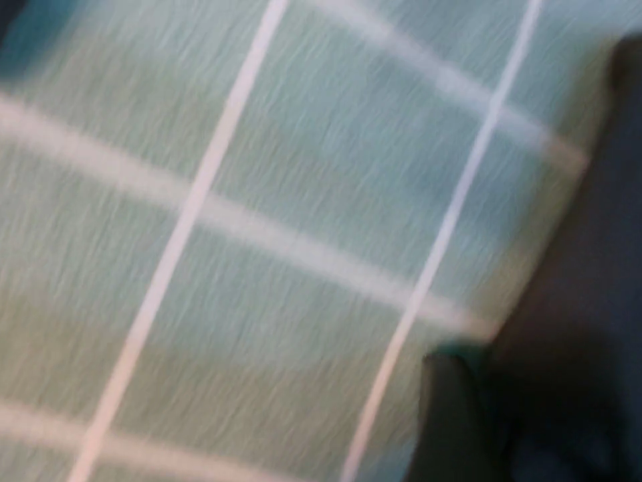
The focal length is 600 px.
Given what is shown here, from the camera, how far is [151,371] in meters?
0.098

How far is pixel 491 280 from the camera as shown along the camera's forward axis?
12.2cm

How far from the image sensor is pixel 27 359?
91 mm

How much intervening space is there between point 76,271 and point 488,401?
67 mm

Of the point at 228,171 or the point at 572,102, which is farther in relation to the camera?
the point at 572,102

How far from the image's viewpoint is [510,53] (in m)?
0.119

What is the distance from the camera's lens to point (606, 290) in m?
0.129

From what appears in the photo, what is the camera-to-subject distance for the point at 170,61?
9.5cm

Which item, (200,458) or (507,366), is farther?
(507,366)

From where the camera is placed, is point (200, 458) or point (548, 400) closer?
point (200, 458)

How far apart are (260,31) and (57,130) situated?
3.5 centimetres

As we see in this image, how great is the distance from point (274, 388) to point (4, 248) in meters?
0.048

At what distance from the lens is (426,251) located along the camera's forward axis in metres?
0.116

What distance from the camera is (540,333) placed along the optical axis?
0.124 m

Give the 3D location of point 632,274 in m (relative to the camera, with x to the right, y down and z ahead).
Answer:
(0.068, 0.007, 0.131)

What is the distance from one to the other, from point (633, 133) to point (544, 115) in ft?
0.070

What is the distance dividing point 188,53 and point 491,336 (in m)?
0.079

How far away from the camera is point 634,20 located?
0.425ft

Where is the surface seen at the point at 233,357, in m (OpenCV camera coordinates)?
(-0.015, 0.020, 0.103)

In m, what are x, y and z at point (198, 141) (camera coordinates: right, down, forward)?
(-0.020, -0.016, 0.098)
